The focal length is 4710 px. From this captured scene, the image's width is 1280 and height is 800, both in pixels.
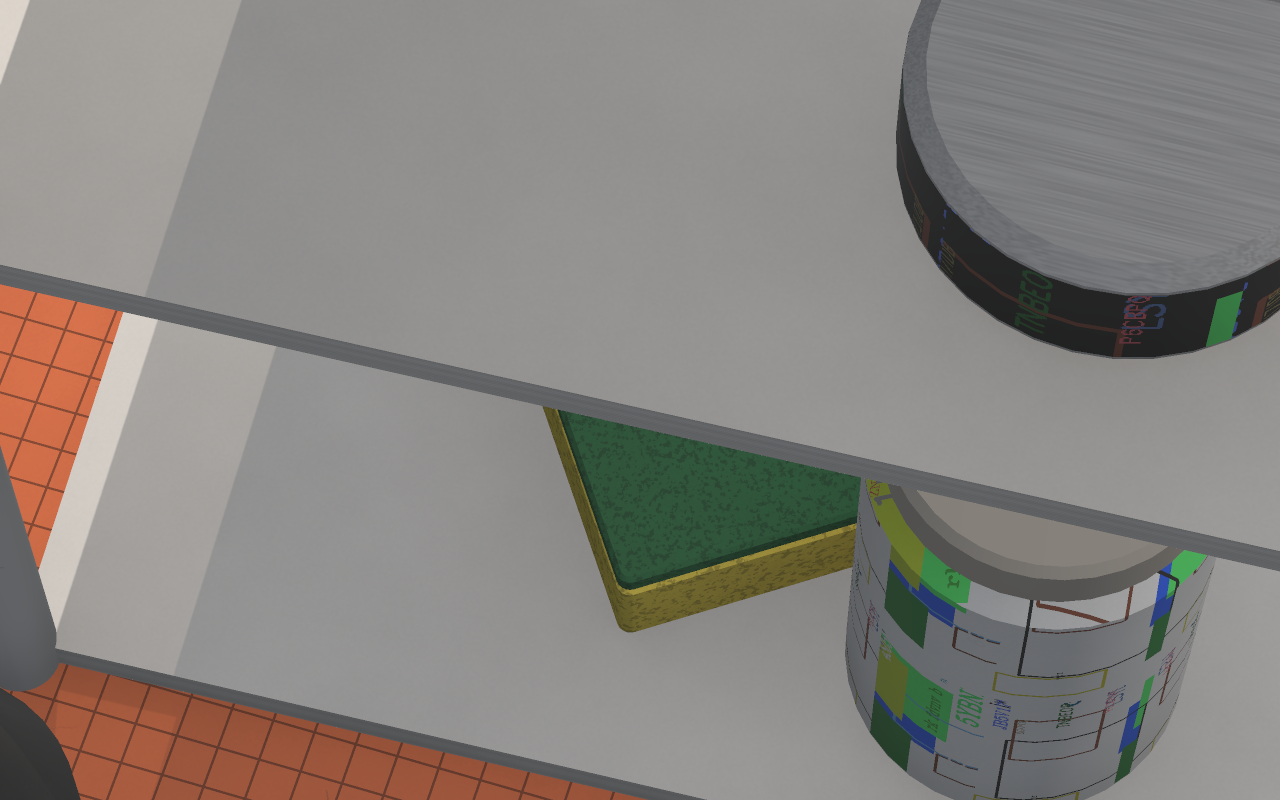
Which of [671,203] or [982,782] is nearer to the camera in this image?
[671,203]

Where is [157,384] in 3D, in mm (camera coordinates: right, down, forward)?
(-110, -4, 1080)

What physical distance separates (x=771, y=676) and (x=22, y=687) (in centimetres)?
16.8

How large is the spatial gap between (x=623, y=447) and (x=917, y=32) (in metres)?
0.20

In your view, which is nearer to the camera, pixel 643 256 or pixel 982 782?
pixel 643 256

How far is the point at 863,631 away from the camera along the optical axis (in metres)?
1.00

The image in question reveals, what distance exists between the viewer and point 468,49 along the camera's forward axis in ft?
2.93

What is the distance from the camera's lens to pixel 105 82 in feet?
2.92

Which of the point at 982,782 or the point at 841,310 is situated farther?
the point at 982,782

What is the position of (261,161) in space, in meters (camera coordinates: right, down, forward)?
(-0.071, -0.045, 0.882)

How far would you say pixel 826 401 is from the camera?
2.824ft

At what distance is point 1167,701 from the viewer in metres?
1.01

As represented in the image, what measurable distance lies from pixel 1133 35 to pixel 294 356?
0.952 feet

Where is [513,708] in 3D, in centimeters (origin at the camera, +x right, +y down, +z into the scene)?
(-2.8, 6.8, 104.5)

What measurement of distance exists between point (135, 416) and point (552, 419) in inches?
3.80

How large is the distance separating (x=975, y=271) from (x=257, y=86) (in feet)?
0.47

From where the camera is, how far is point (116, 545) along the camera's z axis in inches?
41.83

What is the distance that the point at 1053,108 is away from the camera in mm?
847

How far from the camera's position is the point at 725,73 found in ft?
2.92

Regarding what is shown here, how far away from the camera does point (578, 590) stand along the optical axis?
1.06 m

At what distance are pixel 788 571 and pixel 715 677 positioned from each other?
29mm
